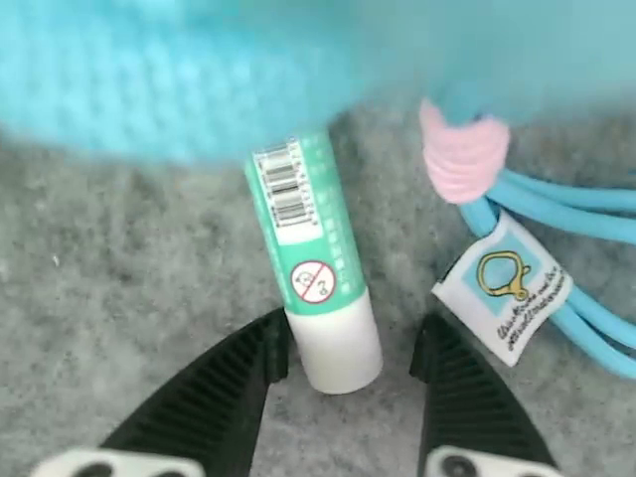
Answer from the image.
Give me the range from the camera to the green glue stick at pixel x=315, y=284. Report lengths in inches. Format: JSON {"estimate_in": 4.2}
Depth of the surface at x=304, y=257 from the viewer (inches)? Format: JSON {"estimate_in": 4.1}
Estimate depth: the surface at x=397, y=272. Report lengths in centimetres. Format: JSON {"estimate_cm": 11.5}
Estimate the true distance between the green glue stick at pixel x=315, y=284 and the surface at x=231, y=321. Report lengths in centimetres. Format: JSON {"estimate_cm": 2.7}
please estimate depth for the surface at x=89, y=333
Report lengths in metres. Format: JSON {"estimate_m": 0.117}
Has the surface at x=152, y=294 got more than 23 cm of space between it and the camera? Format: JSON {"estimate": false}
